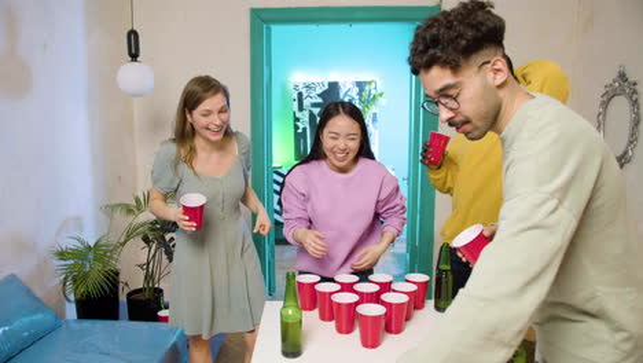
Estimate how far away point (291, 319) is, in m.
1.237
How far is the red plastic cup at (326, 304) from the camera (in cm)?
139.6
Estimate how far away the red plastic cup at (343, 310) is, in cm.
129.9
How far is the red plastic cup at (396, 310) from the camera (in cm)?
130.6
